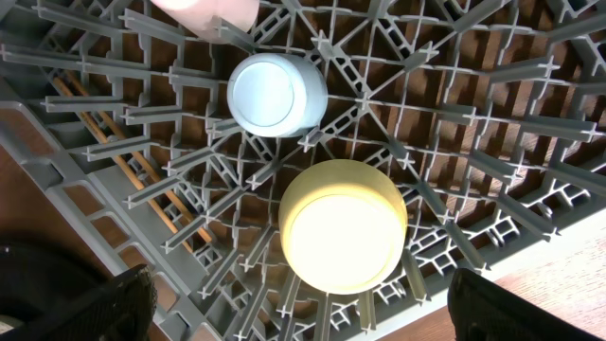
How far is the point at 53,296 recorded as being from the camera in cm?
43.1

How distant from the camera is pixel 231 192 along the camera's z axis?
0.331 meters

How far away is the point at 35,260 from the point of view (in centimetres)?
42.0

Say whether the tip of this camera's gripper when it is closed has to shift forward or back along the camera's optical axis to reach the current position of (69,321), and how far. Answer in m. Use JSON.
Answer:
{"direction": "back", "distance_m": 0.033}

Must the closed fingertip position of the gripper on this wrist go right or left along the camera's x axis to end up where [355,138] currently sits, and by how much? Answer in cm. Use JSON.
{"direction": "right", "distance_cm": 5.4}

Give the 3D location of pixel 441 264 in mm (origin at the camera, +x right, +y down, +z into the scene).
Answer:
(148, 100, 320)

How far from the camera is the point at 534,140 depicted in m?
0.289

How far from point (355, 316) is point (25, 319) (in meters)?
0.482

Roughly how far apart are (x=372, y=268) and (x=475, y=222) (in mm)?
145

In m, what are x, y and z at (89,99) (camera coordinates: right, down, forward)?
(-0.209, -0.069, 0.302)

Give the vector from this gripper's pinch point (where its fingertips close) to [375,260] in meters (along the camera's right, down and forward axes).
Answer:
(0.059, 0.036, 0.147)

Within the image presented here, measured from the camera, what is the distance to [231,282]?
0.365m

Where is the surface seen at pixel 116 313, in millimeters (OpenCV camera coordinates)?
(-46, 36, 76)

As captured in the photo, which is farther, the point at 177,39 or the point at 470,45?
the point at 177,39

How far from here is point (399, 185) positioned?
1.006ft

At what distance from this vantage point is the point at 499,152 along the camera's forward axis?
0.295 m

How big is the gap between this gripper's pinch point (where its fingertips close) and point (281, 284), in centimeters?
28.3

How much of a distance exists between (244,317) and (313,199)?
149 millimetres

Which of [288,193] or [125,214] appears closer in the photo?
[288,193]

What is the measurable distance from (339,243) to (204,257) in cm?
18.9

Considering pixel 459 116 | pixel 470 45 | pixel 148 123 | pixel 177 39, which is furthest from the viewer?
pixel 148 123

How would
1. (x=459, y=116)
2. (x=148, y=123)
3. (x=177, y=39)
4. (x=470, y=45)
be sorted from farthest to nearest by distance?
(x=148, y=123), (x=177, y=39), (x=470, y=45), (x=459, y=116)

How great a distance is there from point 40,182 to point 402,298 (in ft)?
1.223

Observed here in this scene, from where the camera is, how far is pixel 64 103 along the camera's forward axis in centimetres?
27.9

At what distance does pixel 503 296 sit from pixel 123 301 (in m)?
0.095

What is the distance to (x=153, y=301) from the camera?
96mm

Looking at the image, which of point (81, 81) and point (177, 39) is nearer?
point (177, 39)
